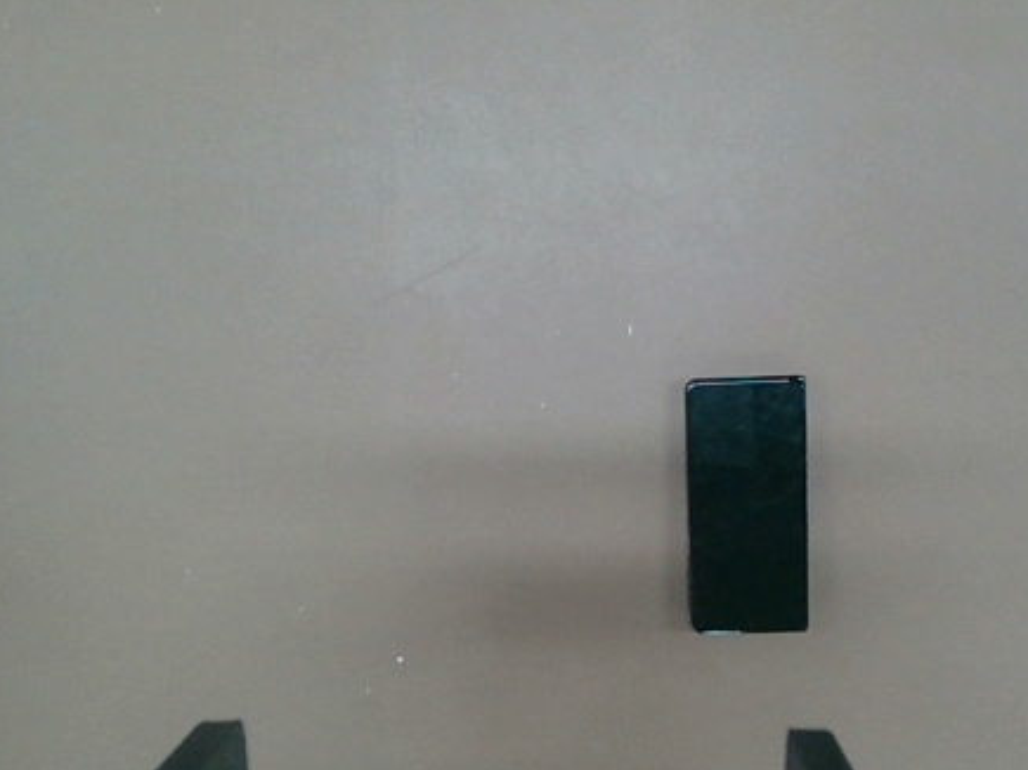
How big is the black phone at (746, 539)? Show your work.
Real size ≈ 15.6 cm
Edges: (746, 379), (746, 631)
Apparent size = 631 − 379 = 252 px
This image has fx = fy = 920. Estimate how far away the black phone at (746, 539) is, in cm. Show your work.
Depth = focal length × real size / apparent size = 920 × 15.6 / 252 = 57.0 cm
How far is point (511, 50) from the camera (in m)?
0.530
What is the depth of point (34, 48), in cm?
53.1
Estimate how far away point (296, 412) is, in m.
0.556
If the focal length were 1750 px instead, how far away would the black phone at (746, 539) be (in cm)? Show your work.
Depth = focal length × real size / apparent size = 1750 × 15.6 / 252 = 108.3 cm
